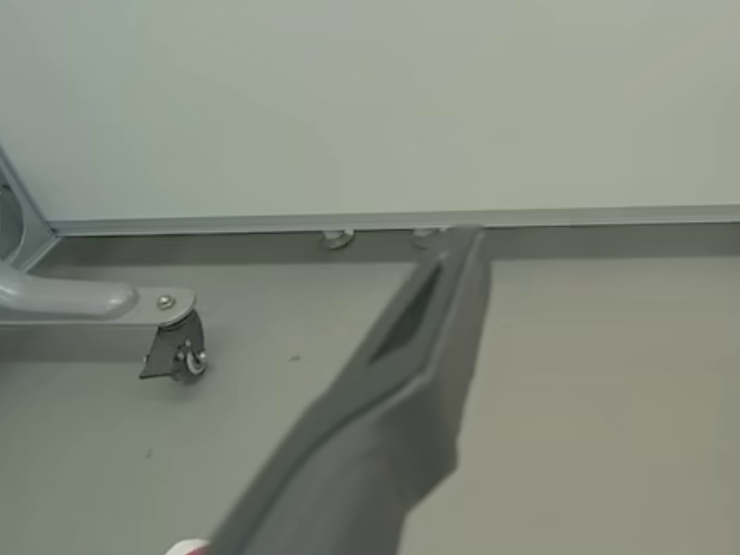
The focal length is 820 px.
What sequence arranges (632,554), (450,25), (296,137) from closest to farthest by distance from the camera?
(632,554)
(450,25)
(296,137)

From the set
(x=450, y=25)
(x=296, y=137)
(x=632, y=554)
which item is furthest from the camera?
(x=296, y=137)

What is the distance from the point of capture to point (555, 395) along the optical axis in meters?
0.737

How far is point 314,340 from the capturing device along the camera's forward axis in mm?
900

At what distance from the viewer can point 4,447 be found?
91.0cm

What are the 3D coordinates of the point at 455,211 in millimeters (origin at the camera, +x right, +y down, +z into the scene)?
(86, -68, 846)

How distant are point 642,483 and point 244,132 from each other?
0.516 metres

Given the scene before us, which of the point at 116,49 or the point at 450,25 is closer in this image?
the point at 450,25

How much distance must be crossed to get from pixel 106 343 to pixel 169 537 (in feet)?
0.994

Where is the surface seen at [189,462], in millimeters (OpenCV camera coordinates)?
(-154, 166, 819)

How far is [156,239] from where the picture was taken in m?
1.141

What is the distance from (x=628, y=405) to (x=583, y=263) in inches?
8.33

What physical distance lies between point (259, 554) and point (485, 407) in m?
0.692

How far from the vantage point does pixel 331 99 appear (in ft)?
2.662

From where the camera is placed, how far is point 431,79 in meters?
0.760

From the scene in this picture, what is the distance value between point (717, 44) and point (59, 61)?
0.628 metres

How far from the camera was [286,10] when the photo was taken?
76.9 centimetres

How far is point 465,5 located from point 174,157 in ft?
1.210

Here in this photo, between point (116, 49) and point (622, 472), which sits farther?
point (116, 49)

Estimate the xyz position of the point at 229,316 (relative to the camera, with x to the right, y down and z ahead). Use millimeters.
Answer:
(-144, 41, 975)

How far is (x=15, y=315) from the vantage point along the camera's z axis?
919 millimetres

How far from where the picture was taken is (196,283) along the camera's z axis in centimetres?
103.9

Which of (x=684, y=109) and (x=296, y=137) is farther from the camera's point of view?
(x=296, y=137)
